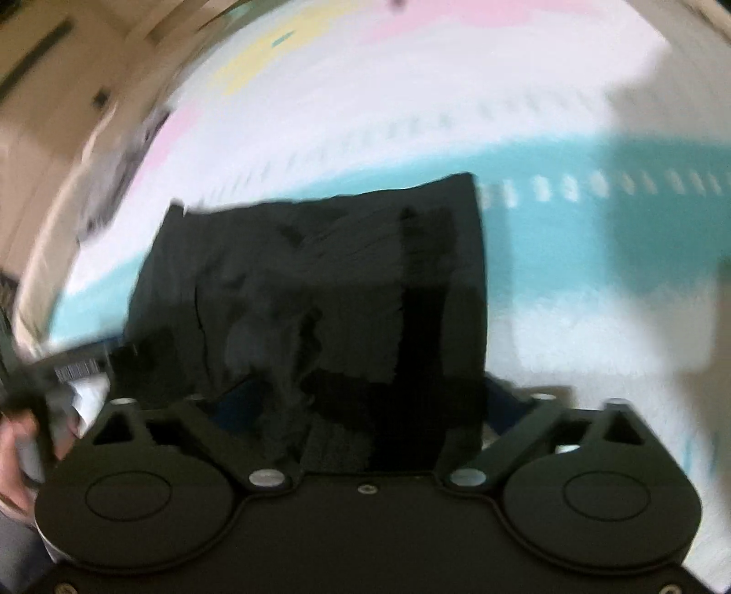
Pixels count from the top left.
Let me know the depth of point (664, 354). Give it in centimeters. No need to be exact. 12 cm
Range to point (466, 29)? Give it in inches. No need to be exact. 10 in
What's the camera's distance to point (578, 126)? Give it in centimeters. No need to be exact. 18 cm
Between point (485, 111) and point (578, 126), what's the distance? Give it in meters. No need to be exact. 0.07 m
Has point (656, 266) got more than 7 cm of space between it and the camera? Yes
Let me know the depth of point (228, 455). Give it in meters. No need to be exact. 0.06 m
